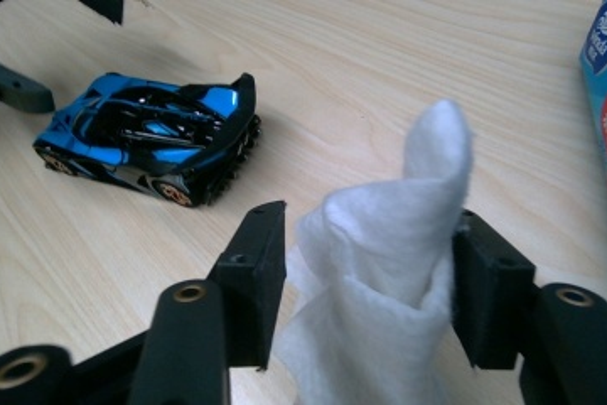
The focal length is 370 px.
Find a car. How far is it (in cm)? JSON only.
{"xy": [145, 137], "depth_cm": 18.6}
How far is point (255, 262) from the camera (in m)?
0.07
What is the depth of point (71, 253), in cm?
18.7
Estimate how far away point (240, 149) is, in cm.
18.1
